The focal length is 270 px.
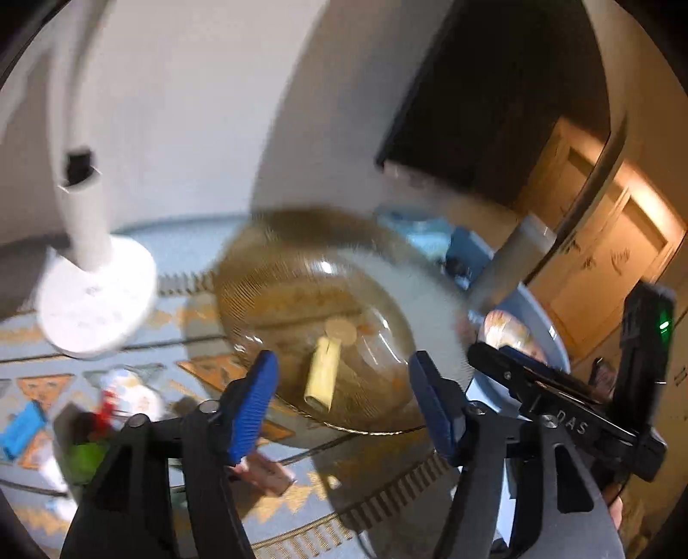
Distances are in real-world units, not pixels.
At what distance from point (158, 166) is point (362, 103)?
26.2 cm

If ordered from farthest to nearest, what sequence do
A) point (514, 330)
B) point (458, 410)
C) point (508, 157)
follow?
point (514, 330) > point (508, 157) > point (458, 410)

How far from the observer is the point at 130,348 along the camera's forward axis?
7.06 inches

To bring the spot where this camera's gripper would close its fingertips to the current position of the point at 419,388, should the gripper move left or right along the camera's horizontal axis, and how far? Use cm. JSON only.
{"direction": "right", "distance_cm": 3.2}

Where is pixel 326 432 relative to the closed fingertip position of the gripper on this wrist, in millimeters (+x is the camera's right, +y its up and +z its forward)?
(-12, -92, 75)

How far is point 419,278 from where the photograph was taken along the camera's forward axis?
33.6cm

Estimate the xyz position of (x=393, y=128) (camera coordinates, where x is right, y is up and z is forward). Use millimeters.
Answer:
(53, 160, 230)

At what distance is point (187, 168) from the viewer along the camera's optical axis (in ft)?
0.811

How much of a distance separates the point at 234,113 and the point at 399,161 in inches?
7.49

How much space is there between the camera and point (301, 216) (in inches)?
11.77

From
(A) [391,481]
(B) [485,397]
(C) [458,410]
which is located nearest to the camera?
(C) [458,410]

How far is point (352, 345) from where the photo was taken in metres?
0.284

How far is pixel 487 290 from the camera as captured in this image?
40.5 centimetres

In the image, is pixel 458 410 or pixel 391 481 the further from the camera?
pixel 391 481

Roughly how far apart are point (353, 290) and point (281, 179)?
176 millimetres

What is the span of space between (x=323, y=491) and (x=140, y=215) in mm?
359

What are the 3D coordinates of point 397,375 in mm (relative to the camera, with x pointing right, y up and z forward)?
(63, -98, 278)

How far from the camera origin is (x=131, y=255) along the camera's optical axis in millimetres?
223

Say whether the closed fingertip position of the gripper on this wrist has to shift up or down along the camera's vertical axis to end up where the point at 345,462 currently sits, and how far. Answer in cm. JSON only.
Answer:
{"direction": "down", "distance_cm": 11.5}

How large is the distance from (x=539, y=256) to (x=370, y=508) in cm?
41.3

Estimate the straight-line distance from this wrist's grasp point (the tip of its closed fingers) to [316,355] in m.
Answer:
0.117

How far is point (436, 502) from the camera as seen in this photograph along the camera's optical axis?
0.589ft

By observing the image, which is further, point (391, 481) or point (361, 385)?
point (361, 385)

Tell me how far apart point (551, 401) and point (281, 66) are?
1.185 feet

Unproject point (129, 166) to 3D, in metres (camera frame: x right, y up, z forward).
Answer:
(-0.238, 0.135, 0.202)

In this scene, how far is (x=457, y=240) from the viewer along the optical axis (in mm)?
523

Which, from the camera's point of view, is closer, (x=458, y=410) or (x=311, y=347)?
(x=458, y=410)
